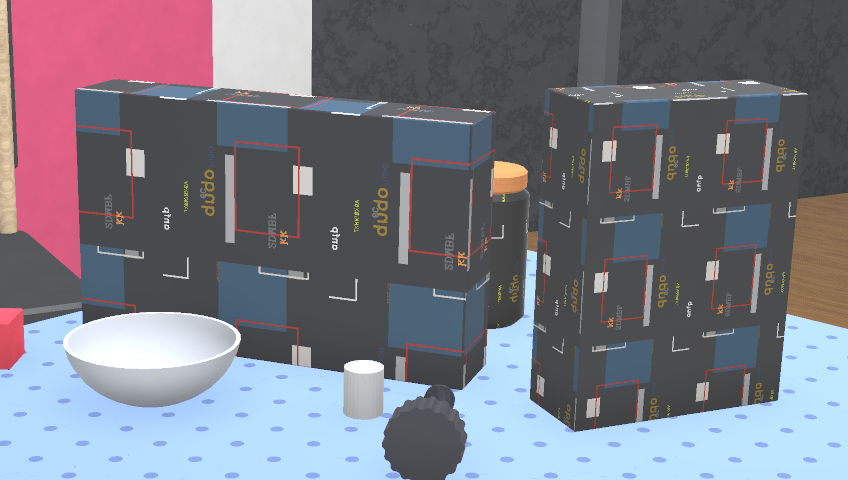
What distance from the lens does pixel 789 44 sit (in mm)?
4468

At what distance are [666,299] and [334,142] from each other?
24.6cm

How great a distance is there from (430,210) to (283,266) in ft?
0.39

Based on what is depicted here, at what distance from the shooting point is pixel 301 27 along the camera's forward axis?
11.663 feet

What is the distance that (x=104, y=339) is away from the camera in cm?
99.3

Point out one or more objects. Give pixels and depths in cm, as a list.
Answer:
- cap (363,389): 92.9 cm
- bolt (425,436): 83.4 cm

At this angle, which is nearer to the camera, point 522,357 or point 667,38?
point 522,357

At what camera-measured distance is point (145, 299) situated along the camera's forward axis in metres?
1.06

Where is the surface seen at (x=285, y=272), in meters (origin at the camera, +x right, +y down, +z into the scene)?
(-0.097, 0.023, 1.014)

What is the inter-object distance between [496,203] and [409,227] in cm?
13.3

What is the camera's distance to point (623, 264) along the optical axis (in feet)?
2.98

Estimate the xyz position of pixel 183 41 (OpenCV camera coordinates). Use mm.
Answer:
(-487, -402, 2921)

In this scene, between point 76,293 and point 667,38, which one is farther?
point 667,38

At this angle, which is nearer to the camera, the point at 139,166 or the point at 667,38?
the point at 139,166

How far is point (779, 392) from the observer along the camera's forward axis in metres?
1.00

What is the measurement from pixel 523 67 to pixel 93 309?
9.878 feet

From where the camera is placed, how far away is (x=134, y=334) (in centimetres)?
100.7

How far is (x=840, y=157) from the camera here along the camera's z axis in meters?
4.70
